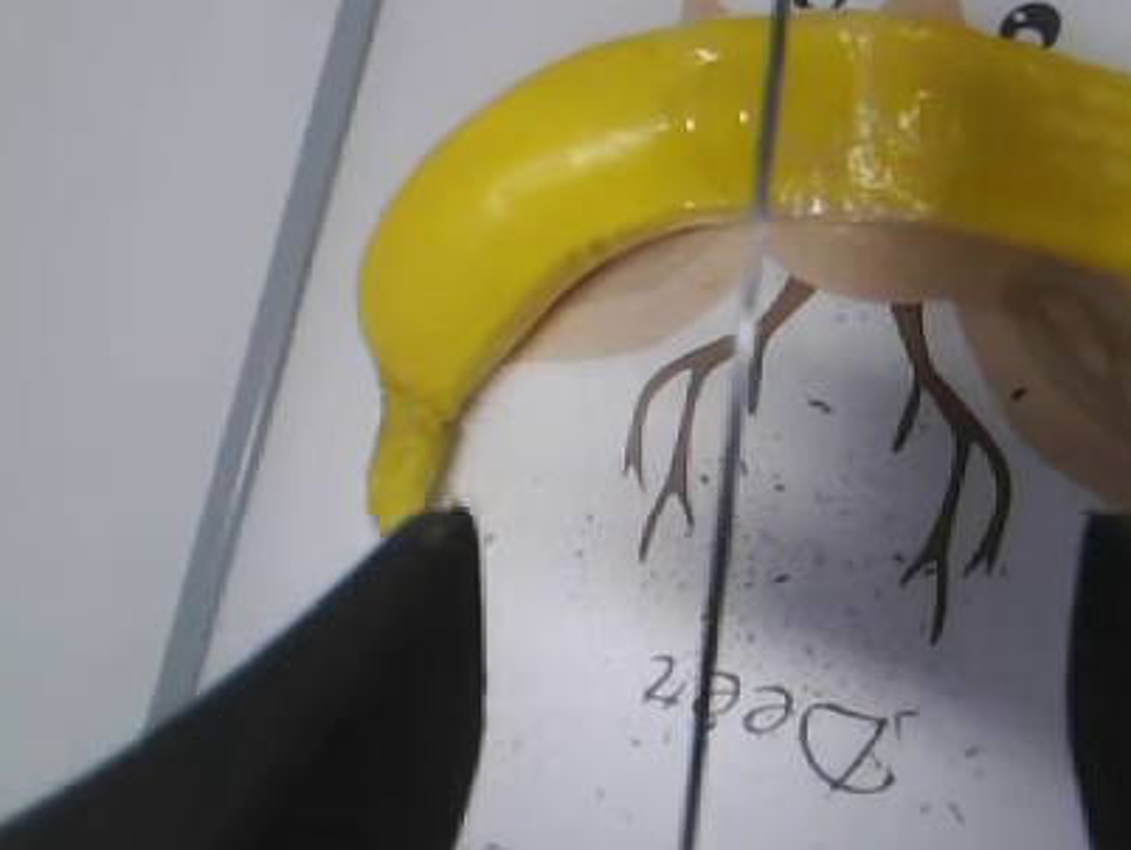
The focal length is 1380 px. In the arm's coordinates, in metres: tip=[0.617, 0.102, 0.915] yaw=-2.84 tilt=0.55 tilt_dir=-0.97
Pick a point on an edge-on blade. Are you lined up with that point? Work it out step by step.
Edge-on blade: at (772, 116)
Going straight down, the gripper lands at: (889, 553)
Gap right in the picture: about -0.015 m
Gap up in the picture: about 0.070 m
Picture right, in the arm's axes = (cos(yaw), sin(yaw)) = (cos(-2.84), sin(-2.84)) = (-0.955, -0.297)
Picture up, in the arm's axes = (-sin(yaw), cos(yaw)) = (0.297, -0.955)
Move = gap right * picture right + gap up * picture up = -0.015 * (-0.955, -0.297) + 0.070 * (0.297, -0.955) = (0.035, -0.062) m
Goal = tip + move = (0.617, 0.102) + (0.035, -0.062) = (0.652, 0.040) m
Length of the move = sqrt(0.035^2 + (-0.062)^2) = 0.071 m
Lined up (within 0.02 m)? 0.071 >= 0.02, so no
